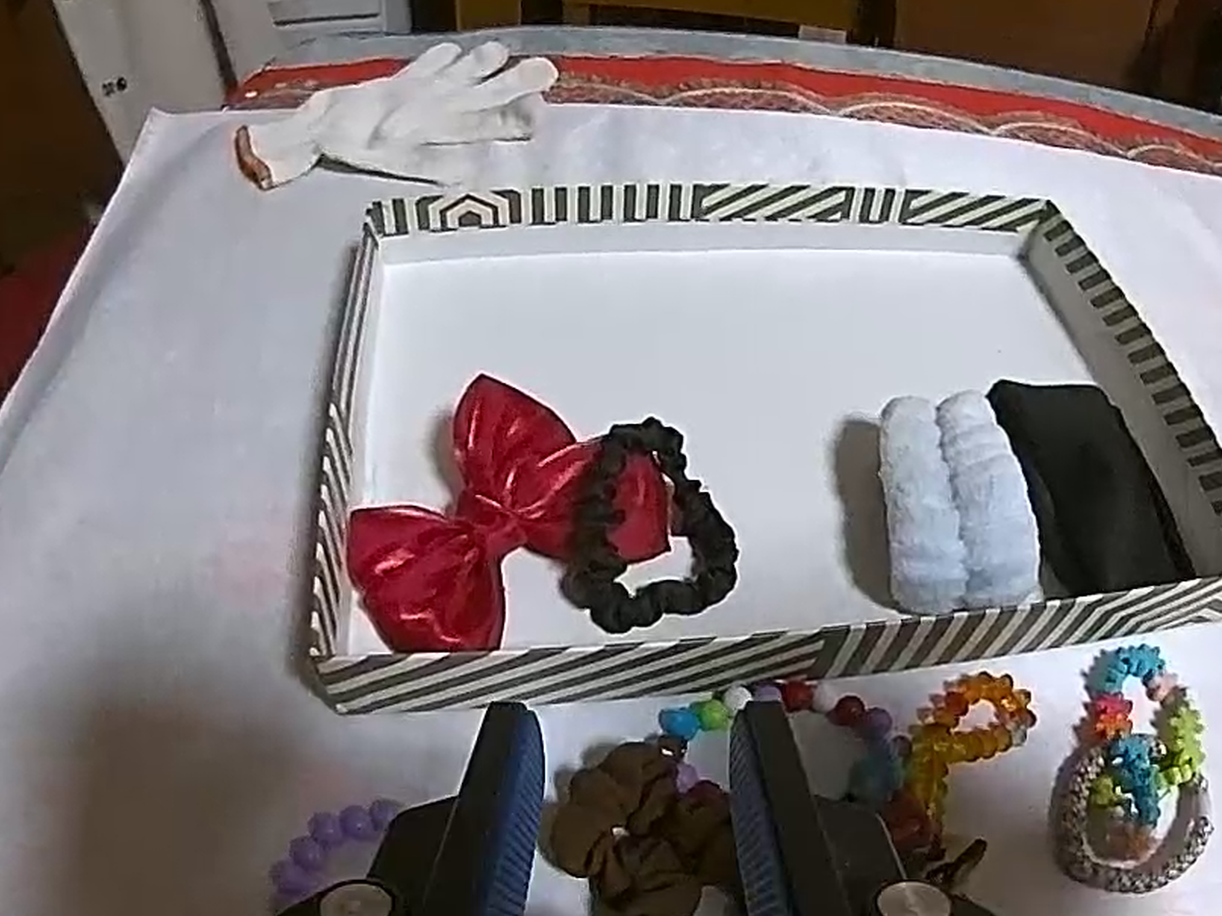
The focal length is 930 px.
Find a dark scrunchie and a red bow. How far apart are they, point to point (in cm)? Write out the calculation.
Dark scrunchie: at (592, 585), depth ~ 29.4 cm
Red bow: at (424, 571), depth ~ 28.8 cm
Difference across the image ~ 5.3 cm
Depth difference = 29.4 - 28.8 = 0.6 cm
Total distance = sqrt(difference across the image**2 + depth difference**2) = sqrt(5.3**2 + 0.6**2) = 5.3 cm
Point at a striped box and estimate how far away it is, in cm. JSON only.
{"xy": [356, 680], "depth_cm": 25.2}
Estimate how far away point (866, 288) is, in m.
0.415
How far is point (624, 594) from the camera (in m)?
0.298
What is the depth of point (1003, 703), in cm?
28.2
